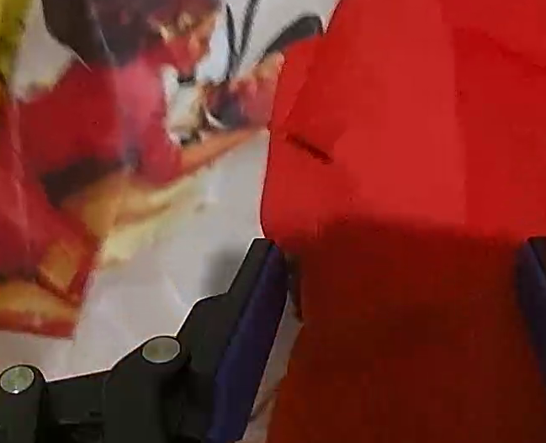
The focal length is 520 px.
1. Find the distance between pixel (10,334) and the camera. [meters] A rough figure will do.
It's about 0.17 m away.
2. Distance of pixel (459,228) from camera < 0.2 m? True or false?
True
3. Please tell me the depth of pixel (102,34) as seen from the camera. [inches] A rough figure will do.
Pixel (102,34) sits about 8 in away.
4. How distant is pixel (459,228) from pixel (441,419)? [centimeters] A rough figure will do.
5 cm
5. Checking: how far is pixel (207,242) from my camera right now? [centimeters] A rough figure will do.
Somewhere near 17 cm.
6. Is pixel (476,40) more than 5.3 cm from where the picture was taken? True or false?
True
